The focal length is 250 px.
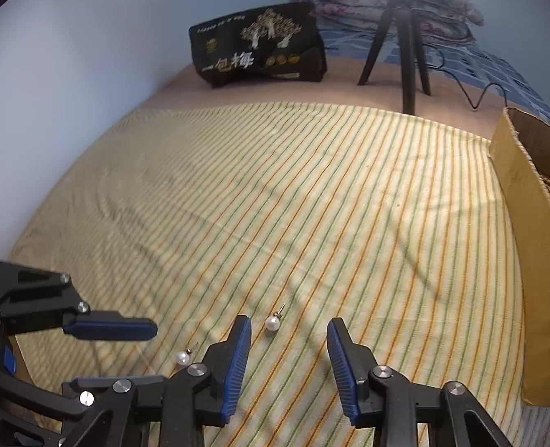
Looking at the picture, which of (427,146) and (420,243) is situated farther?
(427,146)

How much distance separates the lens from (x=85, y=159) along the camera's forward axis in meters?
0.38

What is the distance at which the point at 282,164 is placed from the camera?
23.0 centimetres

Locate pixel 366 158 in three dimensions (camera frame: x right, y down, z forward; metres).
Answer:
(0.083, -0.062, 0.219)

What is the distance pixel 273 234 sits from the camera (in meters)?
0.18

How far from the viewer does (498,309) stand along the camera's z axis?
0.364 ft

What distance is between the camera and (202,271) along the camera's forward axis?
17.3 cm

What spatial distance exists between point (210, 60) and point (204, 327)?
440 mm

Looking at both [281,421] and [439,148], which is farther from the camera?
[439,148]

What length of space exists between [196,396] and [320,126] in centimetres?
26.7

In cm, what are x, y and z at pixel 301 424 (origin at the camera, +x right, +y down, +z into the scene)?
(1.3, 10.4, 10.2)

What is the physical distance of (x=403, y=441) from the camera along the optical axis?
1.51 inches

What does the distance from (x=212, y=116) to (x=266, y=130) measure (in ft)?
0.35

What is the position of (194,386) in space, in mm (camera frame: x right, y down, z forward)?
(-26, 50, 64)

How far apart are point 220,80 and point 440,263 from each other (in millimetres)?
454

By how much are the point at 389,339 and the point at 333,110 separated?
257 millimetres

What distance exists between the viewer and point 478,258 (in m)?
0.14

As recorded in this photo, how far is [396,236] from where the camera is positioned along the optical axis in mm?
160

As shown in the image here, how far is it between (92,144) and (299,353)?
563 millimetres

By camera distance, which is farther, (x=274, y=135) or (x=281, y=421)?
(x=274, y=135)

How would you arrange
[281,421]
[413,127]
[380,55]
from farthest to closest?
1. [380,55]
2. [413,127]
3. [281,421]

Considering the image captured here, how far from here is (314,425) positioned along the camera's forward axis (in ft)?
0.33

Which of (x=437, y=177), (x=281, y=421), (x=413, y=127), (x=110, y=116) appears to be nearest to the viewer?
(x=281, y=421)
